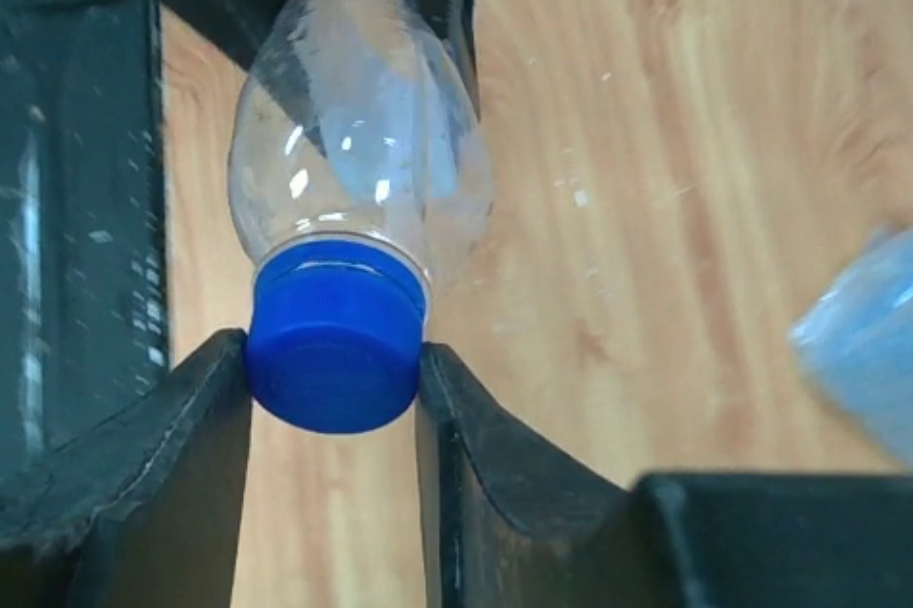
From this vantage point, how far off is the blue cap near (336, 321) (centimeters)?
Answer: 12.9
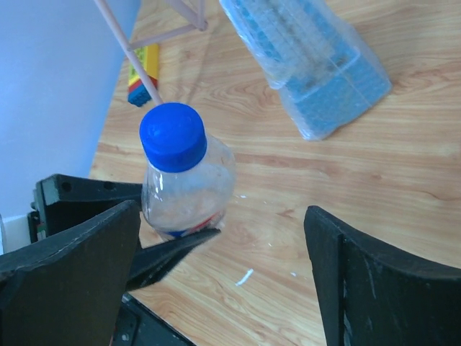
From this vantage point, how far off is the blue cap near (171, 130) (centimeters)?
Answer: 14.1
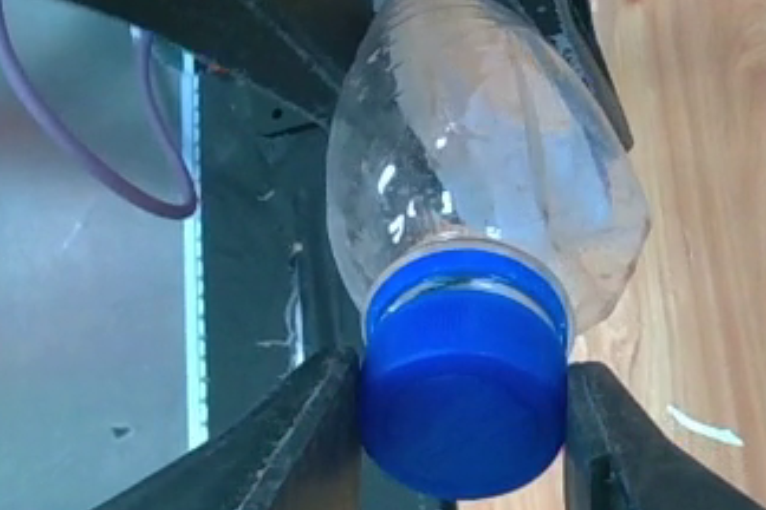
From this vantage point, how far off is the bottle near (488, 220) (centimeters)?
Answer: 15.8
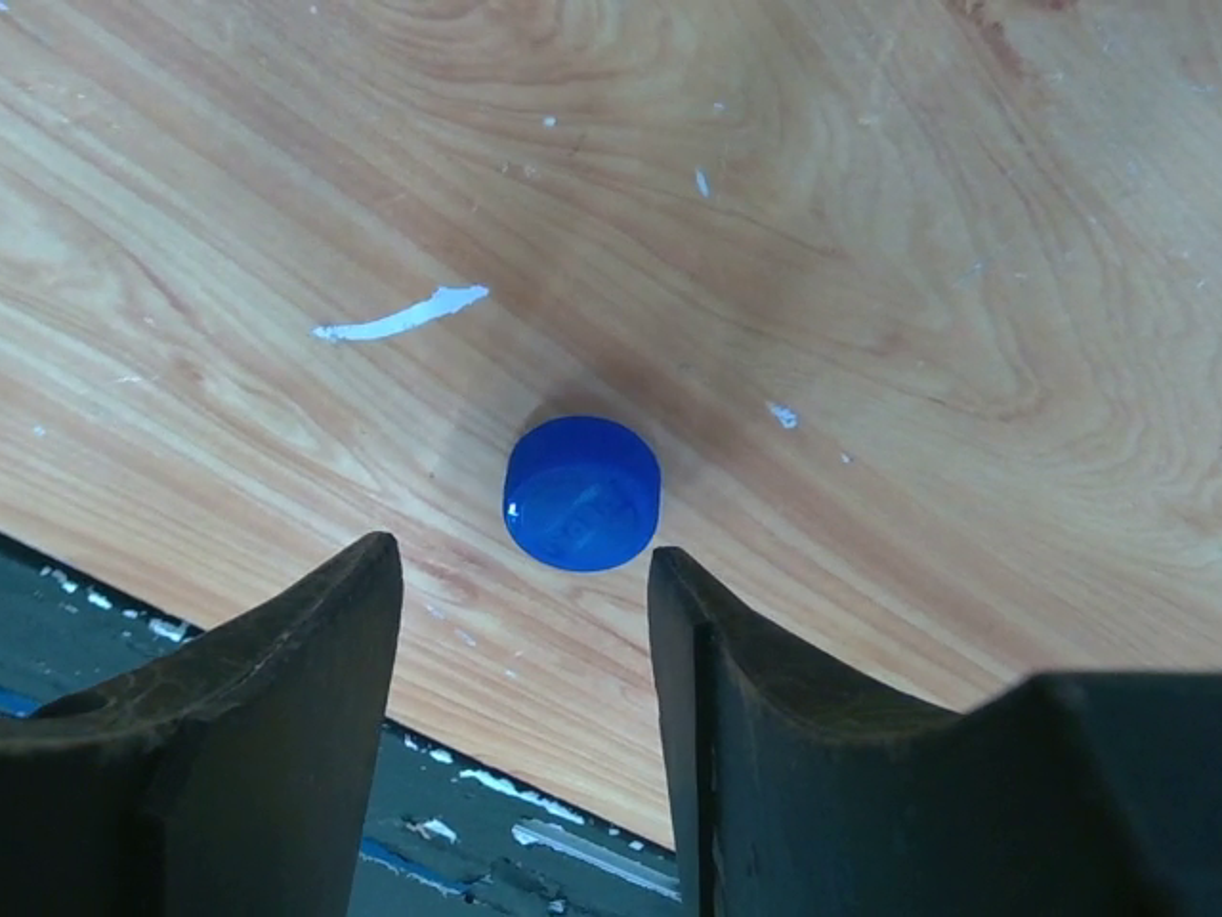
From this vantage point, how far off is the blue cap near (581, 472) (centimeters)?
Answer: 14.8
